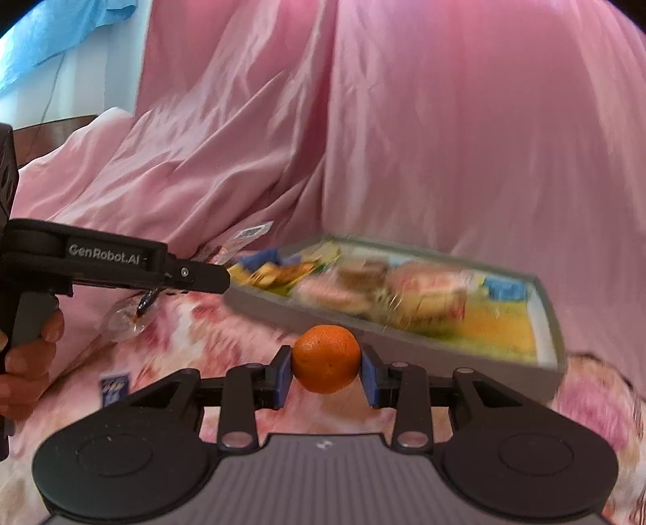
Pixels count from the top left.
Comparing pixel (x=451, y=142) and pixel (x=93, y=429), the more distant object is pixel (x=451, y=142).
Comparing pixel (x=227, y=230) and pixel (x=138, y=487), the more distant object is pixel (x=227, y=230).
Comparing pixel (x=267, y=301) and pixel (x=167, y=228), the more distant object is pixel (x=167, y=228).
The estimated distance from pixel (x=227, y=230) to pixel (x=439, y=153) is 325 millimeters.
